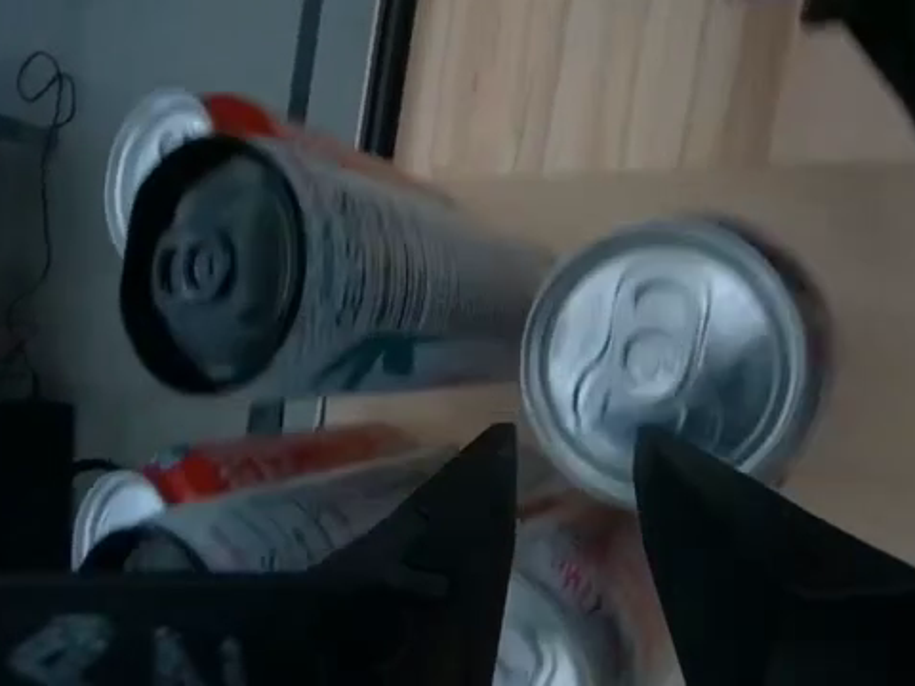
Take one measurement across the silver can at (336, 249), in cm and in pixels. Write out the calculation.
Physical size ≈ 4.8 cm
Edges: (328, 390), (342, 164)
Size in pixels = √((342 − 328)² + (390 − 164)²) = 226 px
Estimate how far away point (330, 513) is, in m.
0.152
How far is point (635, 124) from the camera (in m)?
0.390
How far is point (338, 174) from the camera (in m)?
0.127
